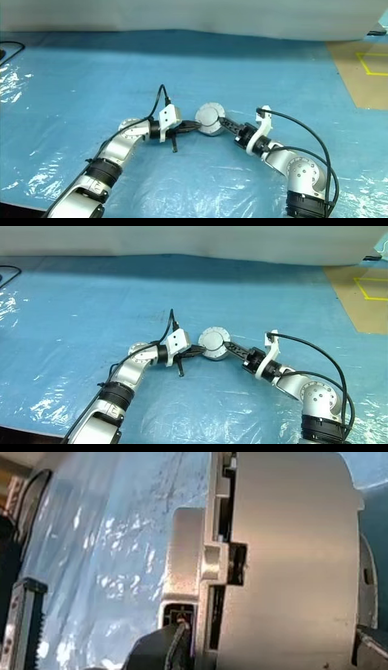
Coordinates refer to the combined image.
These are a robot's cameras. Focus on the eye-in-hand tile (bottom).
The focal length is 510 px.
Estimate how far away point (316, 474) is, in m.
0.107
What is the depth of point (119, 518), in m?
0.390
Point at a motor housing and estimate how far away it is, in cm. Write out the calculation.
Position in the image: (285, 606)
Opposite edges: (161, 611), (355, 643)
Apparent span = sqrt((355 - 161)^2 + (643 - 611)^2) = 197 px
Actual span ≈ 3.7 cm
Distance from the camera = focal length * actual span / apparent span = 510 * 3.7 / 197 = 9.6 cm
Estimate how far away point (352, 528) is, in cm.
9.8
